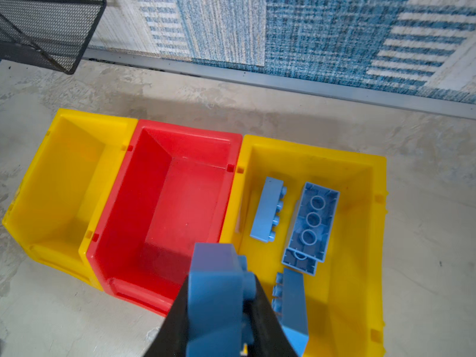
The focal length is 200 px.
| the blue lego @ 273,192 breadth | 22 millimeters. |
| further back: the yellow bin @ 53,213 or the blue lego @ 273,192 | The yellow bin. |
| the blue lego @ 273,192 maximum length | 62 millimeters. |
